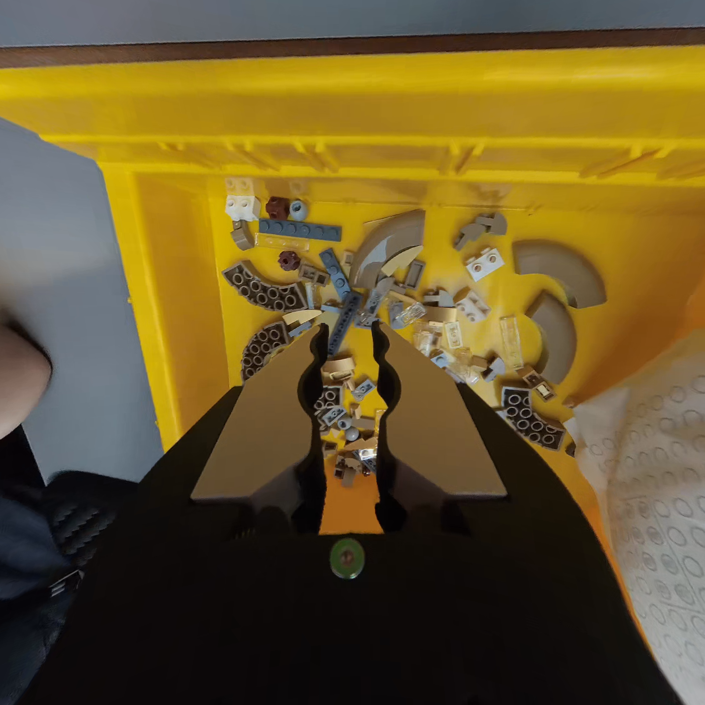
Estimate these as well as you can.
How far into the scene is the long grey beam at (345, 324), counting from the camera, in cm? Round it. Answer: 18 cm.
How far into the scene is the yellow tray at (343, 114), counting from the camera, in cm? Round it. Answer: 8 cm.
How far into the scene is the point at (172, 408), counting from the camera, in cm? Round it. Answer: 17 cm.
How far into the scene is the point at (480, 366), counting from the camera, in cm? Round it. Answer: 17 cm.
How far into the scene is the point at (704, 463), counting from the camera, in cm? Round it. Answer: 10 cm.
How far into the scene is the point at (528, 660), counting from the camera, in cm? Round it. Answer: 4 cm.
